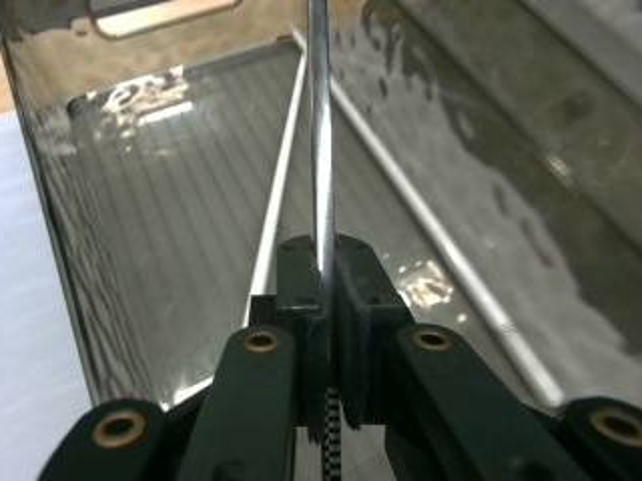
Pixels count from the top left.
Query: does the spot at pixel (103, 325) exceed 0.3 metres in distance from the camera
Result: No.
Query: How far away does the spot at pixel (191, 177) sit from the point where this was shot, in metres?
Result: 0.220 metres or so.
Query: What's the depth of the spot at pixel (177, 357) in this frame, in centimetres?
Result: Somewhere near 17.6 centimetres.
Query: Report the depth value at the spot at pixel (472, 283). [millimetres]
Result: 202 millimetres, roughly.
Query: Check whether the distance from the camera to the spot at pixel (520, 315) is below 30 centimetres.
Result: Yes.
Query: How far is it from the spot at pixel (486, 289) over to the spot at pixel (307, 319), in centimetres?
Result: 14.5 centimetres or so.
